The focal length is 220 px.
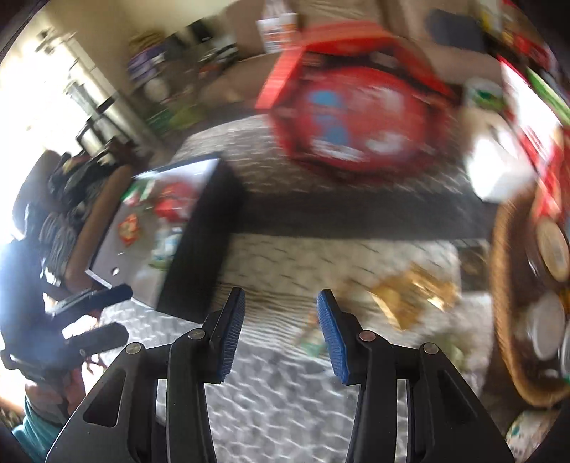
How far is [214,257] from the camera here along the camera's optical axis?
35.8 cm

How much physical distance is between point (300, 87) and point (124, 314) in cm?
59.6

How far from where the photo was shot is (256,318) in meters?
0.314

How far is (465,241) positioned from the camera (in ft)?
0.815

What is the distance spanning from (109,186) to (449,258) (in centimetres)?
130.8

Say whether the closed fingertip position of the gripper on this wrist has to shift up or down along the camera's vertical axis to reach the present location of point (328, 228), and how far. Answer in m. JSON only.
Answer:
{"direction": "up", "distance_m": 0.048}

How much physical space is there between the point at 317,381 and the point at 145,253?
463 millimetres

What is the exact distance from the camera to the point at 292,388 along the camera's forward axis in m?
0.244

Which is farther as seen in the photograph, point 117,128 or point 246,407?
point 117,128

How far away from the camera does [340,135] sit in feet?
0.906

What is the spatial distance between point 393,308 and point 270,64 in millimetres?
1224

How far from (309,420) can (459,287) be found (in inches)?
10.47

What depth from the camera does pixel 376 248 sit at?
302mm

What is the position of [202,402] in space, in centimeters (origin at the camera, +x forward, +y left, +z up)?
(4.7, 2.3, -4.8)

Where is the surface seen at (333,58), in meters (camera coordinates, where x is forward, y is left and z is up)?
(0.177, -0.058, 0.195)

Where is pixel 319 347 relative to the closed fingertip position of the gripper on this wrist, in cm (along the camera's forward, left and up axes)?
(12.5, -4.9, -10.8)

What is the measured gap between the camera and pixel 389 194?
0.335 metres

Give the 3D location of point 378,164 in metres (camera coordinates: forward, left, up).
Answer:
(0.306, -0.154, 0.112)

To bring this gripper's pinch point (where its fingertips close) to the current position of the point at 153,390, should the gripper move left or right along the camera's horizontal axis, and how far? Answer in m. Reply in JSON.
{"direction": "left", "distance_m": 0.043}

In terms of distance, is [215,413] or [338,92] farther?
[215,413]

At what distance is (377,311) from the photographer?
0.260 m

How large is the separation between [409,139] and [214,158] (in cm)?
32.7

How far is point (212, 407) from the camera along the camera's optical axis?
0.257 meters

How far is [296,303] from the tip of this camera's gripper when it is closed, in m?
0.188

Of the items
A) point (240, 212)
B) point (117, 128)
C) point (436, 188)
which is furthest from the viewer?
point (117, 128)

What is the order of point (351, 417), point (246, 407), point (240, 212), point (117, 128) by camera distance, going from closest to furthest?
point (351, 417)
point (246, 407)
point (240, 212)
point (117, 128)

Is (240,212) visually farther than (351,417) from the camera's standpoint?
Yes
